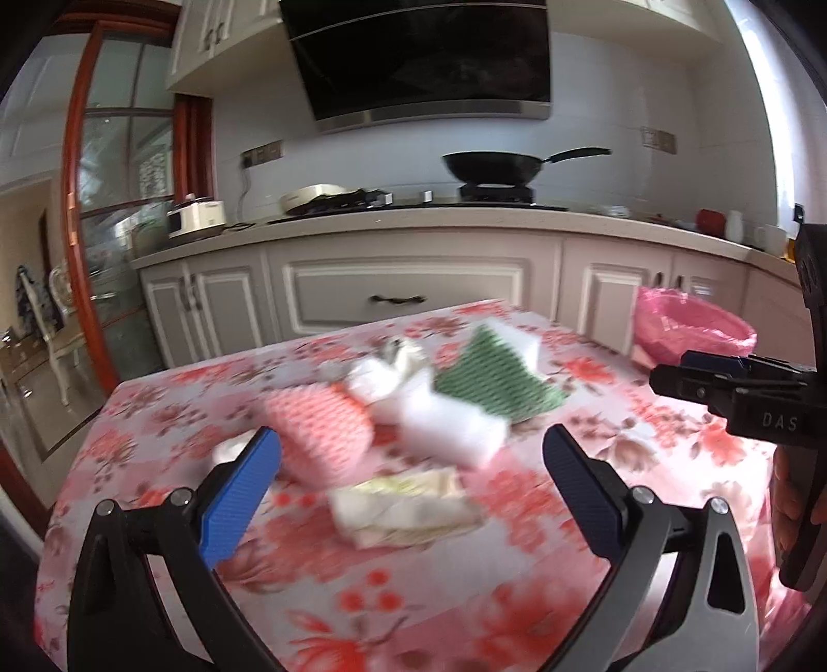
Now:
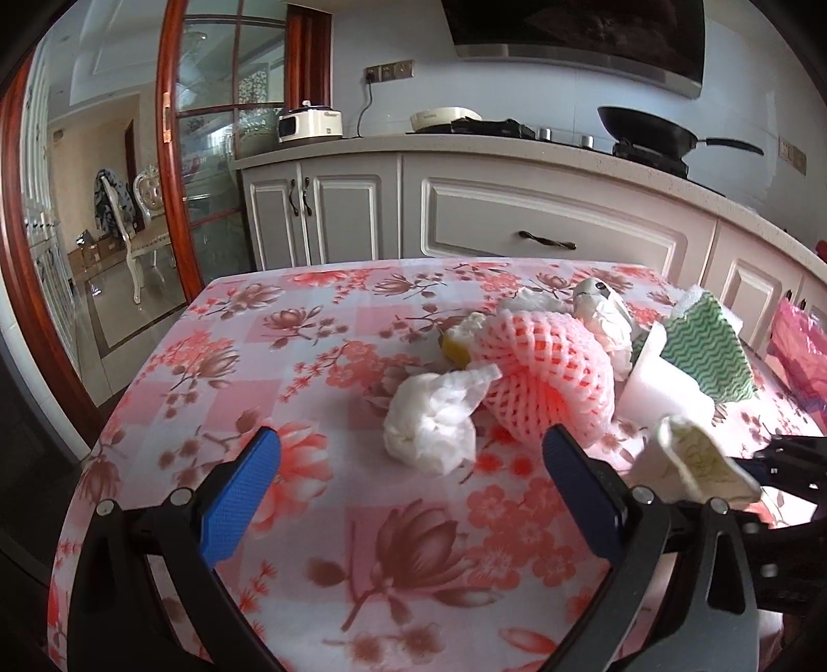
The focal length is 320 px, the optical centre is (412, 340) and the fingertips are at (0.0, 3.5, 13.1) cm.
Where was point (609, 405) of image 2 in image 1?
[354, 450]
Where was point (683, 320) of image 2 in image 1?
[463, 356]
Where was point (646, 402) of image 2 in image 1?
[421, 437]
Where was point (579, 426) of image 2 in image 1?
[322, 472]
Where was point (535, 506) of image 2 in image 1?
[314, 526]
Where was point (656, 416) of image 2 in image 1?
[434, 448]
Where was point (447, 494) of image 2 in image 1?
[254, 522]
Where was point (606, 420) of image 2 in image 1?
[348, 462]
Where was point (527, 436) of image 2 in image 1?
[304, 478]
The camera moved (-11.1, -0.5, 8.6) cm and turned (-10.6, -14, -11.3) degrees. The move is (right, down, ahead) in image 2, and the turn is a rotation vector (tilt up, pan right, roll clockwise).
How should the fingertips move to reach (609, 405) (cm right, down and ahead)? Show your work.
In image 1: (354, 450)
Lens distortion: too large to triangulate
Depth ≈ 14.7 cm
Right of the camera ≈ 10.7 cm
Down from the camera ≈ 3.5 cm
Offset = (right, down, depth) - fingertips = (10.7, 3.5, 14.7) - (0.0, 3.5, 13.1) = (10.7, 0.0, 1.6) cm
If I closed now, would that point be between the fingertips? no
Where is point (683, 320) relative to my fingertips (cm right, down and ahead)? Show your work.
In image 1: (463, 356)
Lens distortion: too large to triangulate
Depth ≈ 20.5 cm
Right of the camera ≈ 23.9 cm
Down from the camera ≈ -1.7 cm
Offset = (right, down, depth) - fingertips = (23.9, -1.7, 20.5) - (0.0, 3.5, 13.1) = (23.9, -5.2, 7.4) cm
If I closed now, would that point be between the fingertips? no
